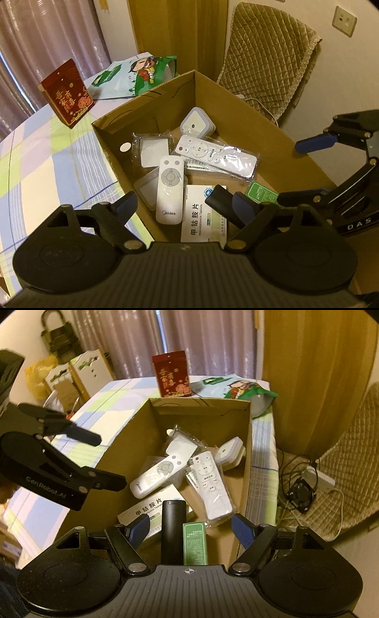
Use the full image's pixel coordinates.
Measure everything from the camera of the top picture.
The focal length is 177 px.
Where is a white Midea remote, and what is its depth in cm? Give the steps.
Location: (169, 190)
Endpoints: (157, 189), (183, 190)
Span in pixels = √((183 − 157)² + (190 − 189)²) = 26 px
Real span ≈ 4.2 cm
Distance from the camera = focal length × real span ÷ span in pixels = 177 × 4.2 ÷ 26 = 28.6 cm
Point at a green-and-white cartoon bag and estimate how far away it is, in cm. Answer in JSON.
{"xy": [135, 78], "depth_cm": 43.4}
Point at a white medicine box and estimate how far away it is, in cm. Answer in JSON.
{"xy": [201, 218], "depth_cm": 26.3}
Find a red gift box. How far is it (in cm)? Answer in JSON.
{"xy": [68, 93], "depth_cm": 36.2}
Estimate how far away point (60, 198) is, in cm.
31.6
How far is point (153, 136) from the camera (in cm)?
32.9
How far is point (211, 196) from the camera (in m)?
0.265
